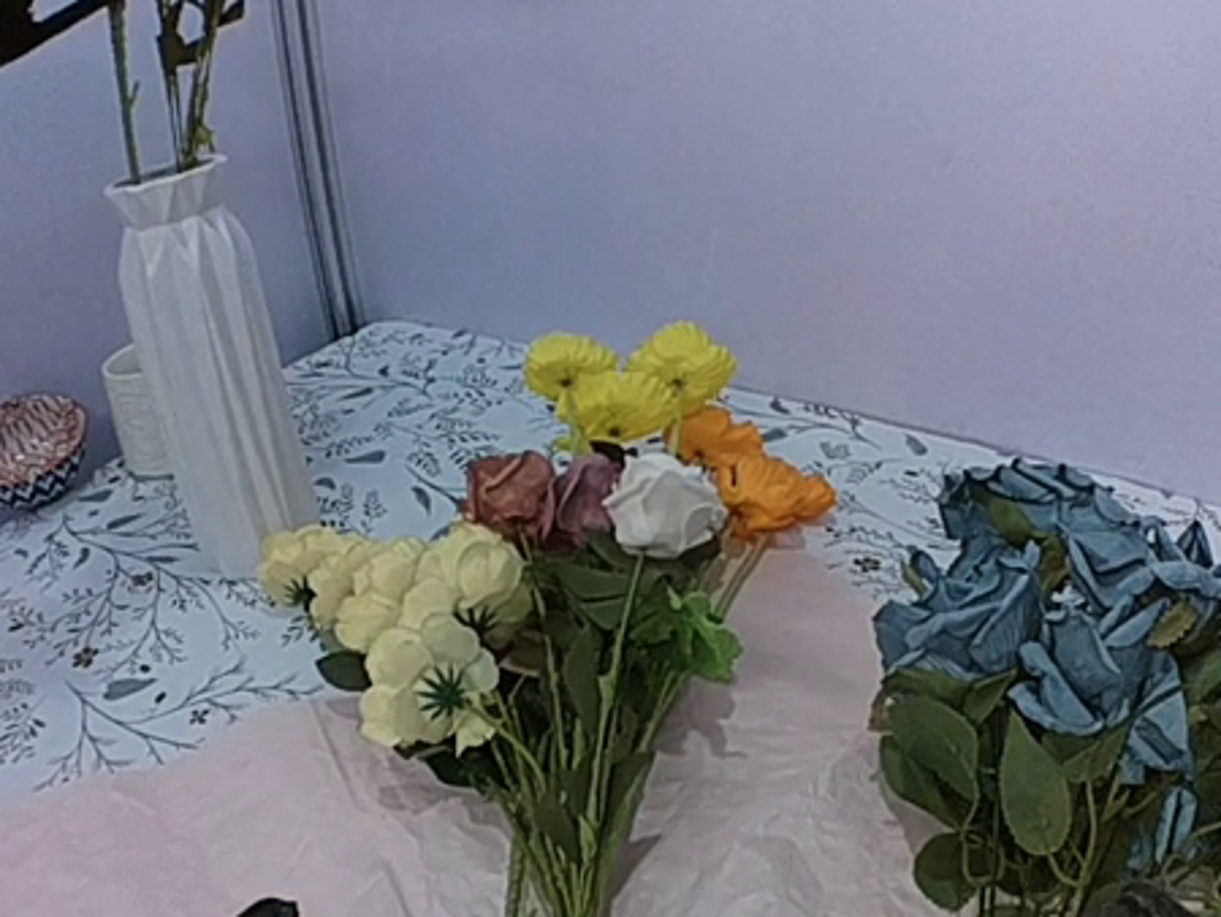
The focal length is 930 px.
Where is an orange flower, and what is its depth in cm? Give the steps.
Position in the image: (769, 495)
Edge pixels: (768, 457), (787, 527)
Apparent size = √((787 - 768)² + (527 - 457)²) = 73 px
Real size ≈ 4.1 cm
Distance = focal length × real size / apparent size = 930 × 4.1 / 73 = 52.2 cm
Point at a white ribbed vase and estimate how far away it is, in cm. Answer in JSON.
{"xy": [188, 269], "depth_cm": 41.4}
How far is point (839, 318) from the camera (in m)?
0.619
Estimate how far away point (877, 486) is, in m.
0.564
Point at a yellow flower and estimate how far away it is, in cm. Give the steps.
Position in the image: (563, 359)
Edge pixels: (527, 381), (598, 342)
Apparent size = √((598 - 527)² + (381 - 342)²) = 81 px
Real size ≈ 4.4 cm
Distance = focal length × real size / apparent size = 930 × 4.4 / 81 = 50.5 cm
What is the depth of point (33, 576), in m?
0.517
